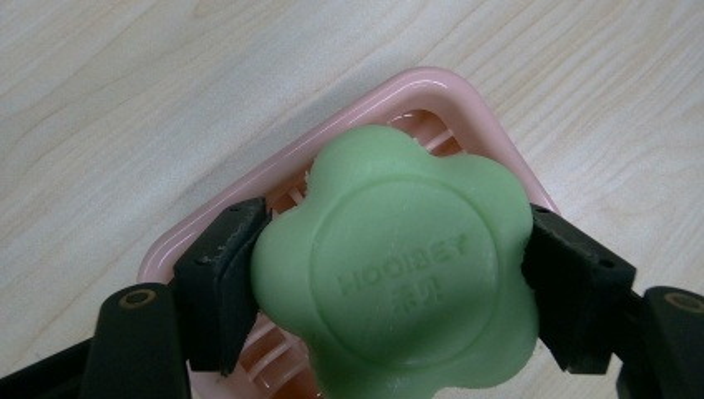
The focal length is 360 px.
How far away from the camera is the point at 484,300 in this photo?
73 millimetres

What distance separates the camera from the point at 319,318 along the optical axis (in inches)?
2.86

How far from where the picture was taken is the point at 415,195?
2.85 inches

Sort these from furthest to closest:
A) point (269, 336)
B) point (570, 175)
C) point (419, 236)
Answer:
1. point (570, 175)
2. point (269, 336)
3. point (419, 236)

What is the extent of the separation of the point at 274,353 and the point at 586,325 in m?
0.096

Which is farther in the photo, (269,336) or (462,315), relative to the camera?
(269,336)

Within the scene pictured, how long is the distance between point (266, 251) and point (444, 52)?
0.376 ft

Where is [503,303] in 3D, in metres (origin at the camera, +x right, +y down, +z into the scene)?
(0.031, 0.021, 0.074)

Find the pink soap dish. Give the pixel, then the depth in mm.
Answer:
(432,87), 117 mm

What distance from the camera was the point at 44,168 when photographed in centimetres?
13.0

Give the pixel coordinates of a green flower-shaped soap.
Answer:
(396, 271)

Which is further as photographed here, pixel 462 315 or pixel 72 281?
pixel 72 281

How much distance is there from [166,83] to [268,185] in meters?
0.063

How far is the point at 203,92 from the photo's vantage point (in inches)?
5.37

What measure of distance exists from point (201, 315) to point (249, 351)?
0.070 metres

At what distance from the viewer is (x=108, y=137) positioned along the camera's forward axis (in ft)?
0.435

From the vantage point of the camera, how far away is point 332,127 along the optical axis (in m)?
0.112

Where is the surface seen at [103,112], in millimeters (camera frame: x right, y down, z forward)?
(-92, -33, 133)

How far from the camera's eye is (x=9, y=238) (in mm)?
129
